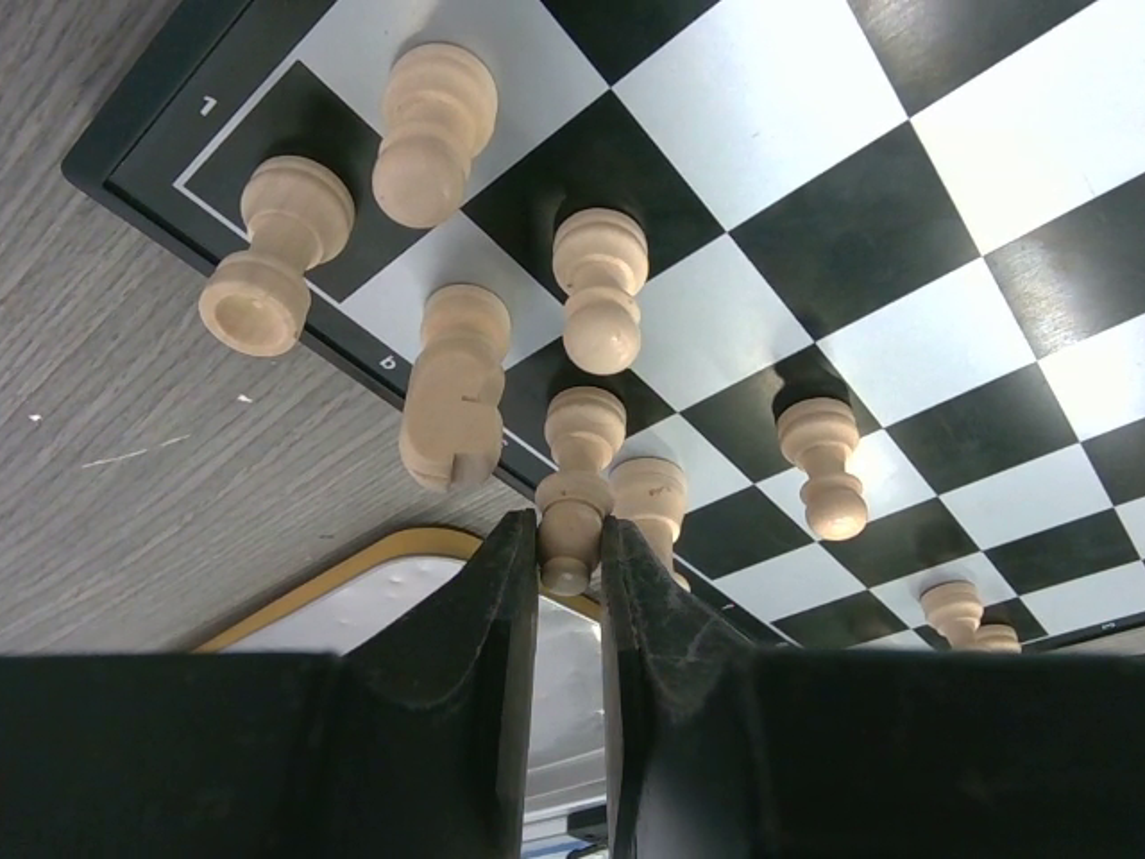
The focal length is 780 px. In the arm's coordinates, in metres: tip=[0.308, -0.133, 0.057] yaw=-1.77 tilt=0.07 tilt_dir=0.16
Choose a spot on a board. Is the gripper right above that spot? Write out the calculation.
Board: pixel (981, 201)
Spot straight below the gripper: (561, 526)
Offset right in the picture ≈ 0.067 m
Offset up in the picture ≈ 0.057 m
Picture right, in the arm's axes = (cos(yaw), sin(yaw)) = (cos(-1.77), sin(-1.77)) = (-0.198, -0.980)
Picture up, in the arm's axes = (-sin(yaw), cos(yaw)) = (0.980, -0.198)
Move = offset right * picture right + offset up * picture up = 0.067 * (-0.198, -0.980) + 0.057 * (0.980, -0.198) = (0.043, -0.077) m
New position = tip + move = (0.308, -0.133) + (0.043, -0.077) = (0.351, -0.210) m
Distance to move = sqrt(0.043^2 + (-0.077)^2) = 0.088 m
Lined up (within 0.02 m)? 0.088 >= 0.02, so no
